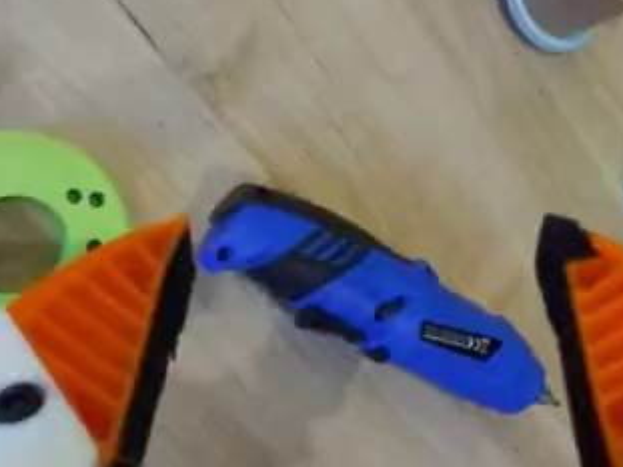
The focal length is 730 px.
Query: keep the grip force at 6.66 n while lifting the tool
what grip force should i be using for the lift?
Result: 6.66 n
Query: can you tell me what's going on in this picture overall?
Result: a blue and black powered screwdriver is lying on a wooden surface between two orange and black gripper fingers. part of a lime green ring with small holes shows on the left, and something round with a light blue rim is cut off at the top right.
Query: Depth estimate for the holed disc at x=5, y=225, please. Reply in plain English.
Result: Roughly 0.296m.
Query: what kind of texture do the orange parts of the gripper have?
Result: raised parallel ridges
Query: Checking: how far is the screwdriver at x=373, y=301 from my camera right now? Reply in plain English.
Result: The camera is 0.338m from the screwdriver at x=373, y=301.
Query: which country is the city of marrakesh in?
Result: morocco
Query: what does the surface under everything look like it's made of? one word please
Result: wood
